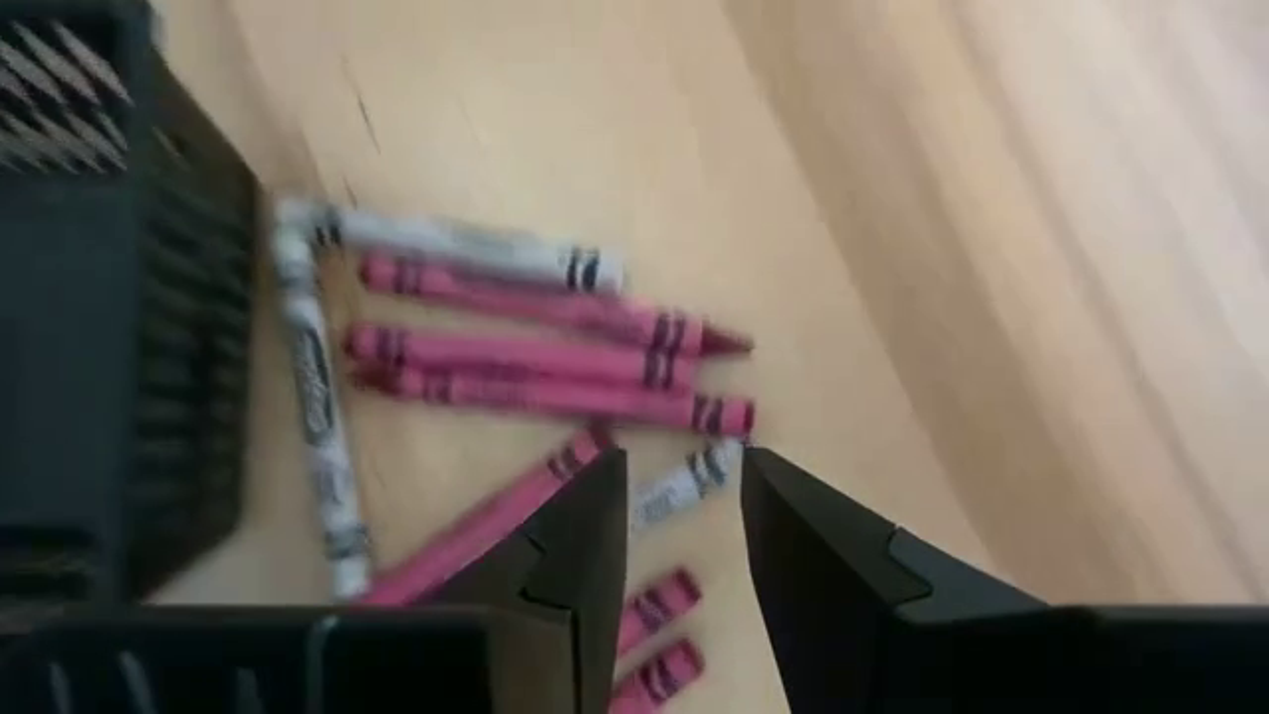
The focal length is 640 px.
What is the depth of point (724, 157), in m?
0.156
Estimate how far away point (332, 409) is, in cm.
14.8
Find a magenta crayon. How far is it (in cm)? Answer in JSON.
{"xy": [605, 316], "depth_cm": 14.7}
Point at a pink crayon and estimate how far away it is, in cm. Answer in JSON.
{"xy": [389, 346], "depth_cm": 14.8}
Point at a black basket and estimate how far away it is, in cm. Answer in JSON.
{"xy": [129, 187], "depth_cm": 10.3}
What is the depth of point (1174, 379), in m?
0.146
